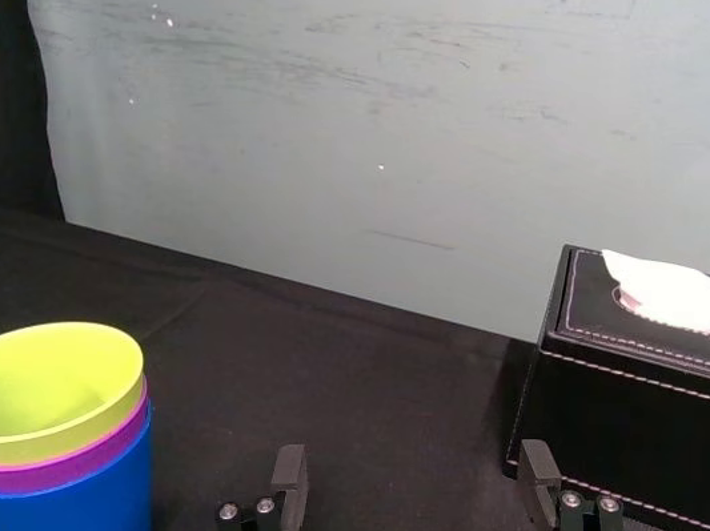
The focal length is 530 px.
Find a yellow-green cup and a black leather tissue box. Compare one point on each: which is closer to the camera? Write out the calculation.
Yellow-green cup: at (37, 390), depth ≈ 20.1 cm
Black leather tissue box: at (669, 419), depth ≈ 24.1 cm
Depths: 20.1 < 24.1
Answer: yellow-green cup
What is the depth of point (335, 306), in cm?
43.5
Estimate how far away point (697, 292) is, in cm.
27.7
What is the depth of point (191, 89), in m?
0.728
